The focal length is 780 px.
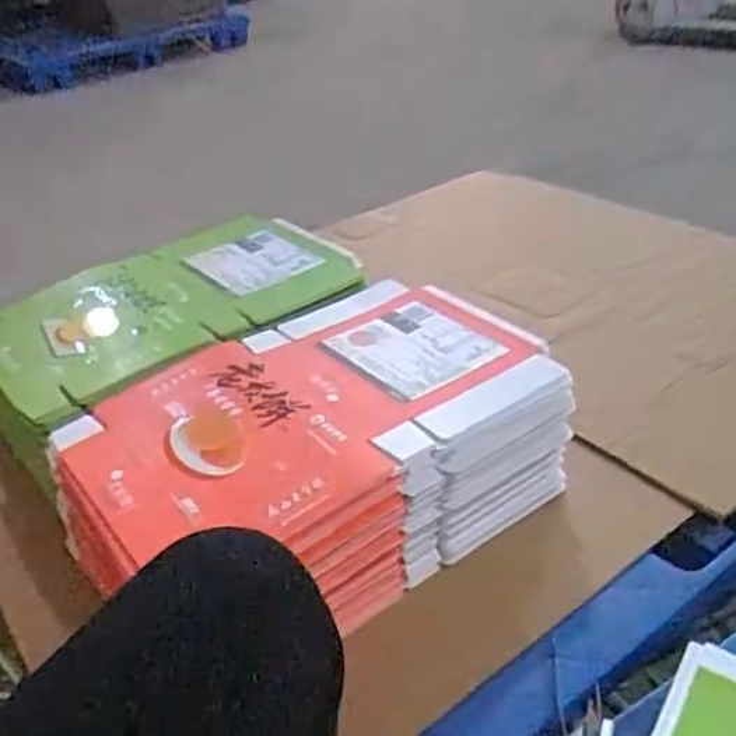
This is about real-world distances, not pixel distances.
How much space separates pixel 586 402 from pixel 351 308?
0.365 metres

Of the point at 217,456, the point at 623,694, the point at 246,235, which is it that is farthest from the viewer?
the point at 246,235

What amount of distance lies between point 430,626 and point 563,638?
122 millimetres

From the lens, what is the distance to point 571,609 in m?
0.721

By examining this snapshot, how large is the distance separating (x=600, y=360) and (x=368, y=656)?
1.796 ft

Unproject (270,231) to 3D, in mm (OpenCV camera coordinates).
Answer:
(-144, -202, 1159)

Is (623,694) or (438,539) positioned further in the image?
(438,539)

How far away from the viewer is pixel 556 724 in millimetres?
627

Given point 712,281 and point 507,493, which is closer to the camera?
point 507,493

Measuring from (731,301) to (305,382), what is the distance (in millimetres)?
611

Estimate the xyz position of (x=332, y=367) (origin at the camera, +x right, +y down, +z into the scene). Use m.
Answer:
(-0.037, -0.001, 0.812)

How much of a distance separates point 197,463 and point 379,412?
0.578ft

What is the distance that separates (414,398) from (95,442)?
314 mm

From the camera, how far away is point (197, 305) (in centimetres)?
99.5

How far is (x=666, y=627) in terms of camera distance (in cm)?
69.0

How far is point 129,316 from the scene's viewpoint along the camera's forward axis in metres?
0.990

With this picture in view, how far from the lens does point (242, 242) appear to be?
1.121 meters

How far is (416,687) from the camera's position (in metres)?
0.695

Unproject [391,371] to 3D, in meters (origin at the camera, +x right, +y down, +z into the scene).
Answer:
(0.024, 0.004, 0.800)

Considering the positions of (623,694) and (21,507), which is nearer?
(623,694)

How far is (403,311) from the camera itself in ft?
2.939

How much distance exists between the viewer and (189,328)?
3.158ft

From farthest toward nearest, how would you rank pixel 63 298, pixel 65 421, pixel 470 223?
pixel 470 223 > pixel 63 298 > pixel 65 421
